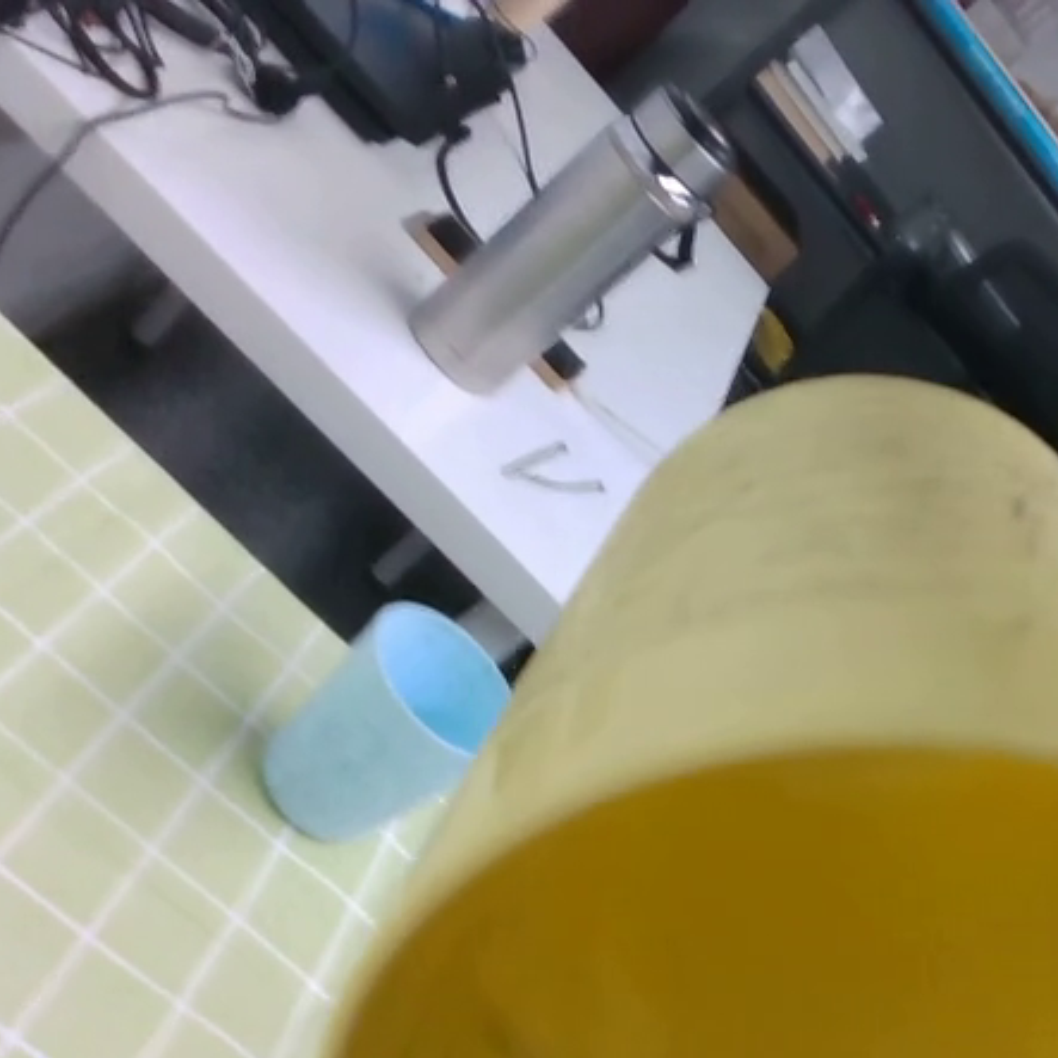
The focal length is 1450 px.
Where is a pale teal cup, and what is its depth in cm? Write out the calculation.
Location: (390, 720)
Endpoints: (303, 831), (471, 636)
Span in pixels = √((471 − 303)² + (831 − 636)²) = 257 px
Physical span ≈ 14.3 cm
Distance = focal length × physical span ÷ span in pixels = 1450 × 14.3 ÷ 257 = 80.7 cm
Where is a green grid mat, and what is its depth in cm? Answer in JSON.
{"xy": [77, 791], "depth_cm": 66.4}
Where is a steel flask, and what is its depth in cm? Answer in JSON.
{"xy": [567, 240], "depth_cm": 110.8}
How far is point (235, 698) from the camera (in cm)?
81.0
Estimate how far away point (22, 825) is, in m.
0.624
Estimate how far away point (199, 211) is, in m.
1.012
